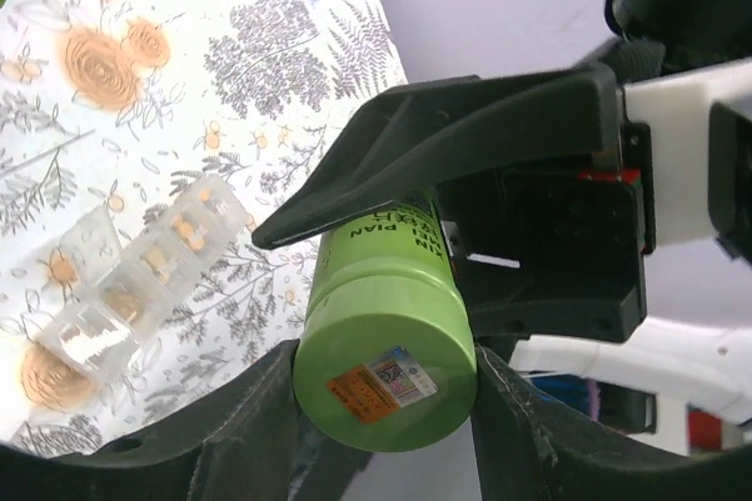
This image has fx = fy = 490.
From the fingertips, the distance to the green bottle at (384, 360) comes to 3 cm.
